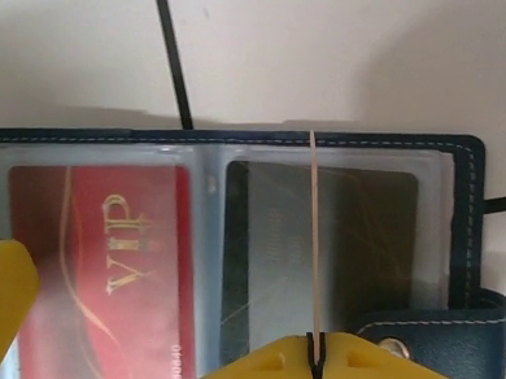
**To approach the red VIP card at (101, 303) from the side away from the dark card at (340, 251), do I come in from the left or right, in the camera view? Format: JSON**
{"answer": "left"}

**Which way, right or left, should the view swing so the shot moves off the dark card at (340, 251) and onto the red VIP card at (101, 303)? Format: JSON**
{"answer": "left"}

